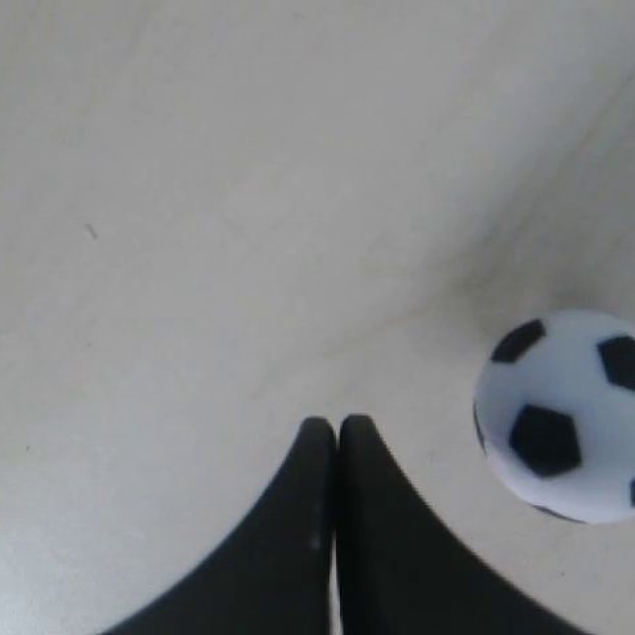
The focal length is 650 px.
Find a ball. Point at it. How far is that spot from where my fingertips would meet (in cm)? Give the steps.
Where the fingertips would meet: pixel (339, 464), depth ≈ 12.0 cm
Ball: pixel (586, 404), depth ≈ 9.9 cm
Ahead = object depth − fingertip depth = 9.9 − 12.0 = -2.1 cm
Right of the fingertips ≈ 3.7 cm
Down from the fingertips ≈ -1.5 cm
Straight-line distance = √(ahead² + right² + down²) = √((-2.1)² + 3.7² + (-1.5)²) = 4.5 cm
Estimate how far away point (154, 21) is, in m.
0.115
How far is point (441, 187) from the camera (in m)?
0.120
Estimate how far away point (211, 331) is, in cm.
13.4
